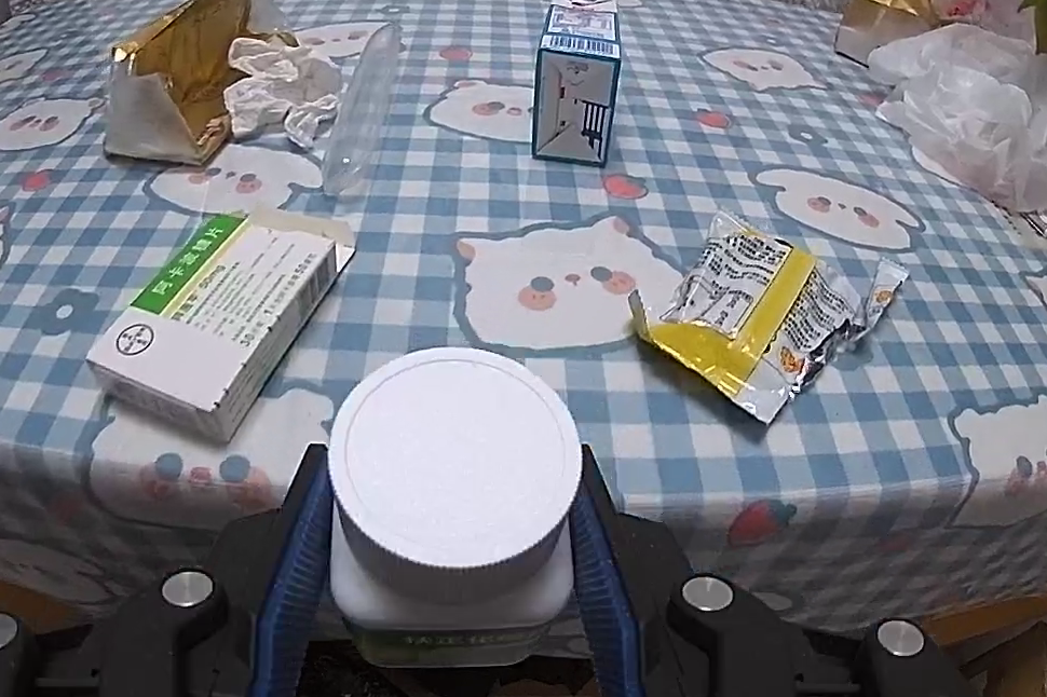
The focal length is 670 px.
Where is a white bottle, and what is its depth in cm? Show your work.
Pixel: (452, 448)
Edges: (337, 507), (570, 507)
Apparent size = 570 - 337 = 233 px
True size: about 3.2 cm
Depth = focal length * true size / apparent size = 670 * 3.2 / 233 = 9.2 cm
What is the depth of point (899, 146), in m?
0.40
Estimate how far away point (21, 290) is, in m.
0.28
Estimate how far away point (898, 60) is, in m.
0.42
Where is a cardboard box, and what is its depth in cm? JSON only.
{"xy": [195, 345], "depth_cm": 22.3}
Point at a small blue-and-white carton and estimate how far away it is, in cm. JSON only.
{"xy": [579, 58], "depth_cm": 31.2}
